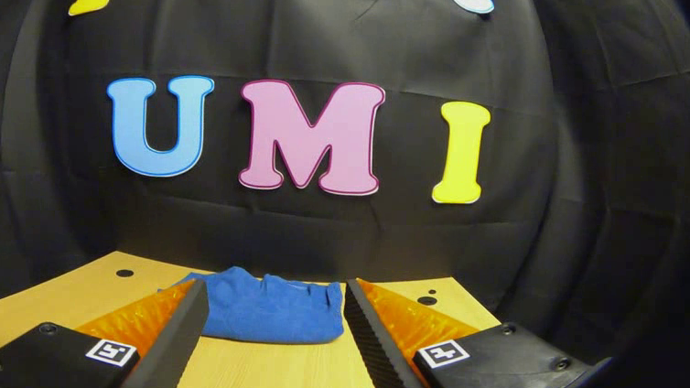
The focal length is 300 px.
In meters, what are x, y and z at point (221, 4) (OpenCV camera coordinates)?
(-0.322, -0.608, 0.609)

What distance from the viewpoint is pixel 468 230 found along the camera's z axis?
2.830ft

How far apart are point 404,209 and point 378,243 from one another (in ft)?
0.43

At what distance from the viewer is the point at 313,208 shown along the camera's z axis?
77.5 centimetres

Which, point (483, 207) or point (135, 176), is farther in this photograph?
point (483, 207)

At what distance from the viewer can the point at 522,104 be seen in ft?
2.67

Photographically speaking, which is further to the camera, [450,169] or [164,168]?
[450,169]

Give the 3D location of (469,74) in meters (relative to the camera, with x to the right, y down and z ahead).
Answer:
(0.400, -0.380, 0.765)

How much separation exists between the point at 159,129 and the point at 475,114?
91.3 centimetres

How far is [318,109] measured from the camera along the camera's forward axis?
717 mm

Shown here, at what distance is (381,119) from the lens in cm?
74.4

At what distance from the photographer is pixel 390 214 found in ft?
2.65

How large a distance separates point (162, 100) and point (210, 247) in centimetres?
50.3

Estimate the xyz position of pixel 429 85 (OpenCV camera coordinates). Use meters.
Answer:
(0.252, -0.328, 0.749)

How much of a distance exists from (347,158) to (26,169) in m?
1.07

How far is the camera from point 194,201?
73.1 cm

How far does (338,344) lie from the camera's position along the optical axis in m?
0.55

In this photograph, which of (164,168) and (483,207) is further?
(483,207)

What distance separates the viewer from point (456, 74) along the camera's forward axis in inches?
29.83

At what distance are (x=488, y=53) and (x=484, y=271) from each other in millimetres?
802

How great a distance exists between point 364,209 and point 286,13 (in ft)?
2.12
